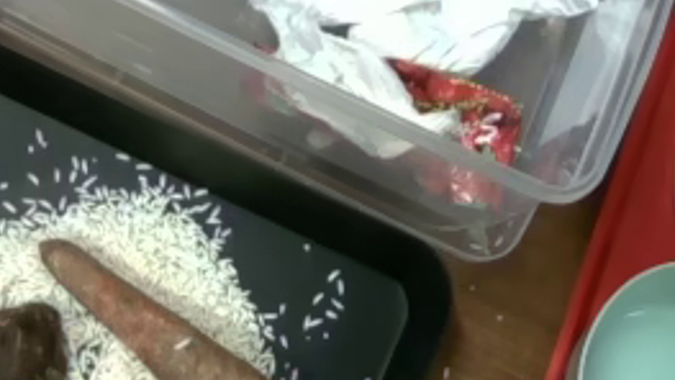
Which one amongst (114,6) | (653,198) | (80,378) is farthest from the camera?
(653,198)

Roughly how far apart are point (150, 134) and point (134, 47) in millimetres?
39

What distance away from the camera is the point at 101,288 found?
1.132 ft

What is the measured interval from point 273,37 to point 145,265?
12.4cm

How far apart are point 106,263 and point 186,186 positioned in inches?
1.90

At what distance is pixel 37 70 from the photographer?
1.193ft

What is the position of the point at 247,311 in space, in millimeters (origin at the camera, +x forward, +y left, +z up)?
(370, 39, -53)

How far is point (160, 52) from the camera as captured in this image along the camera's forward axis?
346 mm

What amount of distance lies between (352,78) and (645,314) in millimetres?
178

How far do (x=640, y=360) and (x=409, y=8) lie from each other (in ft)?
0.659

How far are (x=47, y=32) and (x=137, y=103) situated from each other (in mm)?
50

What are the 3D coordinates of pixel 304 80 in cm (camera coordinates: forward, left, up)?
(30.1, 1.2, 3.9)

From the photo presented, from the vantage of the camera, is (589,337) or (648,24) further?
(589,337)

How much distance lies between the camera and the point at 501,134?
0.392 meters

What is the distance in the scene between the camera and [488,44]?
39.5 centimetres

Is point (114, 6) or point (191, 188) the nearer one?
point (114, 6)

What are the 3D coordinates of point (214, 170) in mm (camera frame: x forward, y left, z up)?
(373, 54, 9)

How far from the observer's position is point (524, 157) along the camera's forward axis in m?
0.395

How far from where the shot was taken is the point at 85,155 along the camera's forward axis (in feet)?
1.248

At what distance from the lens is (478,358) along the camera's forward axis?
381 millimetres

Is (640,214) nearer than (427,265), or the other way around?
(427,265)

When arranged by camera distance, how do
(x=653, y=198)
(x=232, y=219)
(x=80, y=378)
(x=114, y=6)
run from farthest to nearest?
1. (x=653, y=198)
2. (x=232, y=219)
3. (x=80, y=378)
4. (x=114, y=6)

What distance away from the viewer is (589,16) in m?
0.401
